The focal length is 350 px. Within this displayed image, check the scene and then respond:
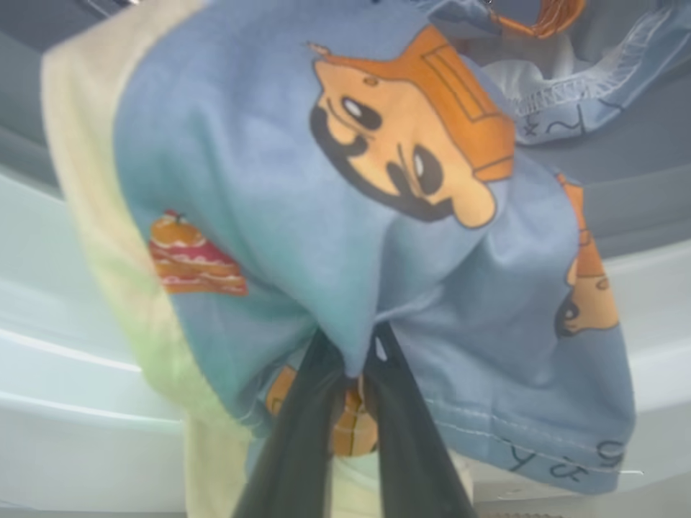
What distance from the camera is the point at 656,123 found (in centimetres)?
13.1

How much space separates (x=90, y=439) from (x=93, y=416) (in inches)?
1.12

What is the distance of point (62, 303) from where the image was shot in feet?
0.43

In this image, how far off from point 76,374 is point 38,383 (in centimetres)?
1.3

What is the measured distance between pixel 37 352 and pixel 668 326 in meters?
0.27

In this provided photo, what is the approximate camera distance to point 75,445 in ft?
0.57

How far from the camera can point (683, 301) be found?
0.14 m

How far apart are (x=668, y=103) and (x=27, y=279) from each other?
0.25 m

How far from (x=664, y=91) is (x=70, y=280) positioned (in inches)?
9.39

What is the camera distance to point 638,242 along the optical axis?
120 mm

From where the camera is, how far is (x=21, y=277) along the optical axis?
0.403ft

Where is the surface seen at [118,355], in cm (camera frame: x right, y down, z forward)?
(-9.8, 4.2, 15.3)

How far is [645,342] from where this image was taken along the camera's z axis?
0.15 m

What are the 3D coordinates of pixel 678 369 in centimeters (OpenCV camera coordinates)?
(15.4, 5.1, 14.8)

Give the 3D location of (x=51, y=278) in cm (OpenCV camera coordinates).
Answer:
(-10.2, 0.7, 12.4)

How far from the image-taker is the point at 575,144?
0.15 meters

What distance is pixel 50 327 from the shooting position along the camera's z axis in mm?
140

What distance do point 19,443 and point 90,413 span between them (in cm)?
6.4
